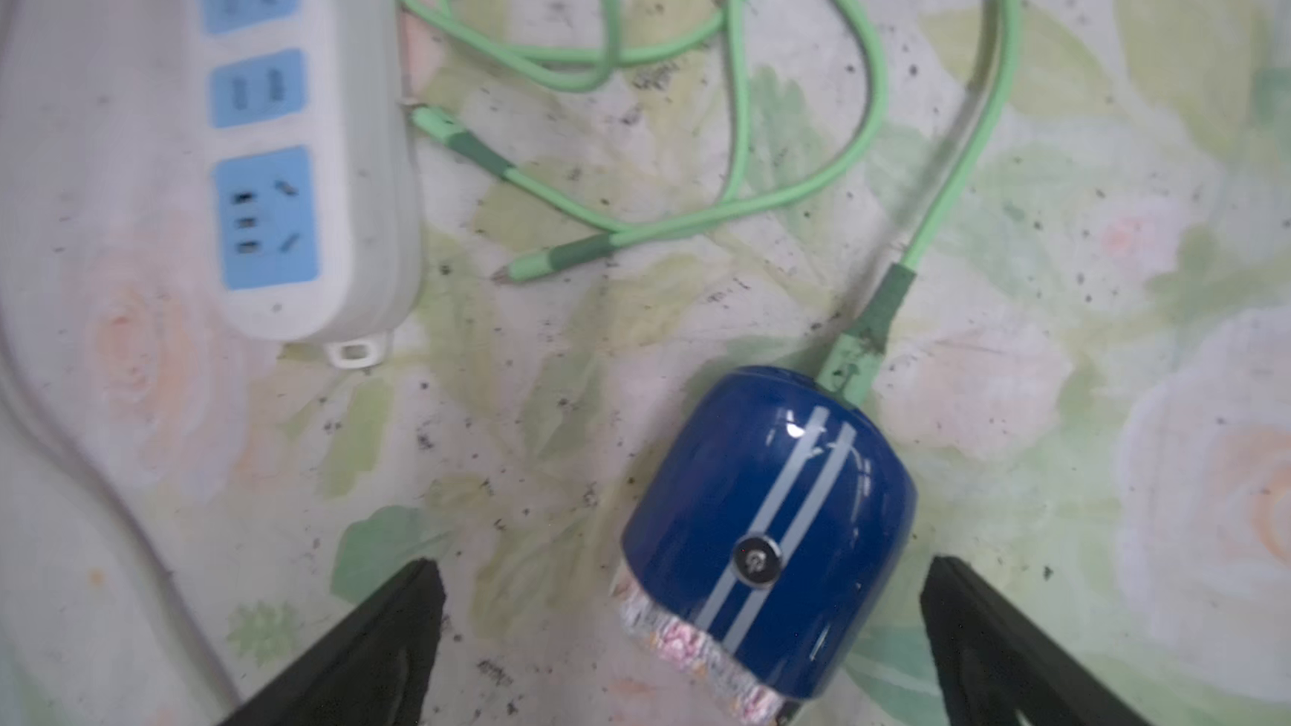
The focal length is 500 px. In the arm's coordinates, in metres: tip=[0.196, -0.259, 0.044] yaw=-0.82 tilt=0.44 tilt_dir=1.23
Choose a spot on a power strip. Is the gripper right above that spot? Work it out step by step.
Power strip: at (298, 131)
Spot straight below the gripper: (701, 554)
Offset right in the picture ≈ -0.109 m
Offset up in the picture ≈ 0.090 m
Picture right, in the arm's axes = (cos(yaw), sin(yaw)) = (cos(-0.82), sin(-0.82)) = (0.682, -0.731)
Picture up, in the arm's axes = (-sin(yaw), cos(yaw)) = (0.731, 0.682)
Move = offset right × picture right + offset up × picture up = -0.109 × (0.682, -0.731) + 0.090 × (0.731, 0.682) = (-0.009, 0.141) m
Target = tip + move = (0.196, -0.259) + (-0.009, 0.141) = (0.187, -0.118) m
Length of the move = √((-0.009)² + 0.141²) = 0.141 m
Lined up (within 0.02 m)? 0.141 ≥ 0.02, so no
